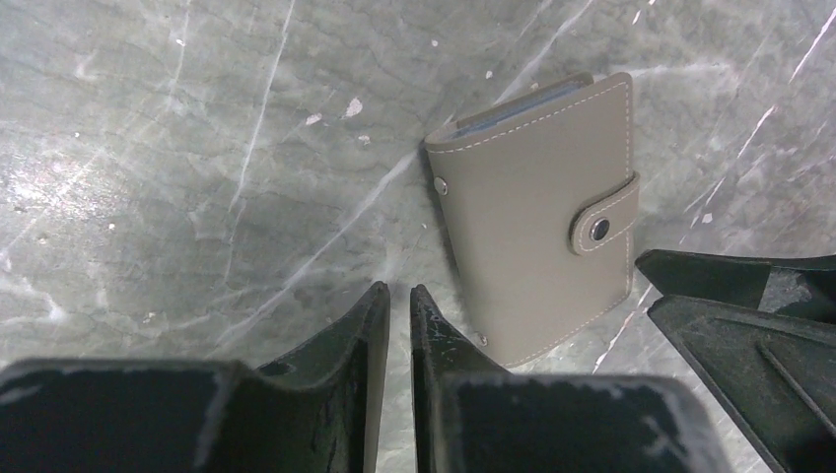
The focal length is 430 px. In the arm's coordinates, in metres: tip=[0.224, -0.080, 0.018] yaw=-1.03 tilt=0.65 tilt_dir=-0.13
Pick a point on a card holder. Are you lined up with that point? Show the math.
Card holder: pixel (535, 174)
Spot straight below the gripper: (385, 272)
Error right in the image ≈ 0.046 m
Error up in the image ≈ 0.039 m
Image right, in the arm's axes = (cos(yaw), sin(yaw)) = (cos(-1.03), sin(-1.03)) = (0.515, -0.857)
Image up, in the arm's axes = (-sin(yaw), cos(yaw)) = (0.857, 0.515)
Move = error right × image right + error up × image up = 0.046 × (0.515, -0.857) + 0.039 × (0.857, 0.515) = (0.057, -0.019) m
New position = tip + move = (0.224, -0.080) + (0.057, -0.019) = (0.281, -0.099) m
Length of the move = √(0.057² + (-0.019)²) = 0.060 m
Lined up (within 0.02 m)? 0.060 ≥ 0.02, so no
